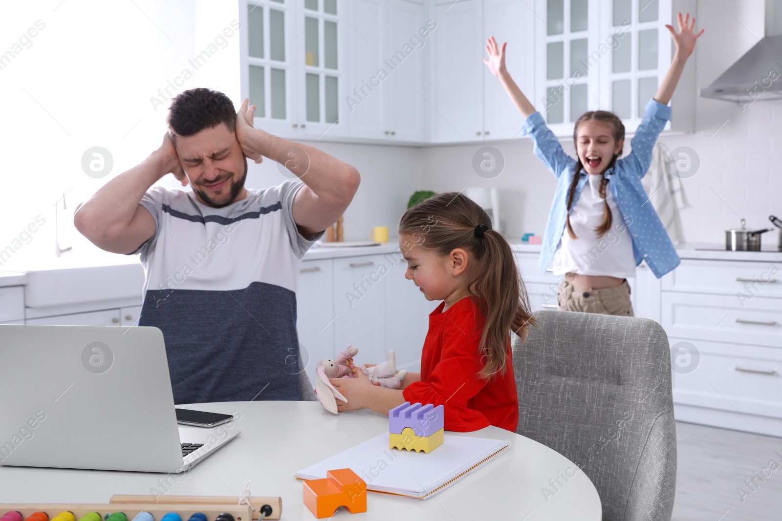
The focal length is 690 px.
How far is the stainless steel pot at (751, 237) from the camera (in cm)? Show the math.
Opposite edges: (725, 230), (769, 230)
True size parallel to the image plane ≈ 21.2 cm
Size in pixels = 769 − 725 = 44 px
Distance = focal length × true size / size in pixels = 690 × 21.2 / 44 = 332.5 cm
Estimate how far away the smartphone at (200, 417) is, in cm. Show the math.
Opposite edges: (175, 413), (232, 420)
True size parallel to the image plane ≈ 9.9 cm
Size in pixels = √((232 − 175)² + (420 − 413)²) = 57 px
Distance = focal length × true size / size in pixels = 690 × 9.9 / 57 = 119.8 cm
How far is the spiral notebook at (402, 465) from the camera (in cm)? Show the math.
Opposite edges: (296, 475), (508, 442)
True size parallel to the image plane ≈ 30.4 cm
Size in pixels = √((508 − 296)² + (475 − 442)²) = 215 px
Distance = focal length × true size / size in pixels = 690 × 30.4 / 215 = 97.6 cm
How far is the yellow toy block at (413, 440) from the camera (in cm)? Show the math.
Opposite edges: (389, 439), (443, 441)
True size parallel to the image plane ≈ 8.2 cm
Size in pixels = √((443 − 389)² + (441 − 439)²) = 54 px
Distance = focal length × true size / size in pixels = 690 × 8.2 / 54 = 104.8 cm
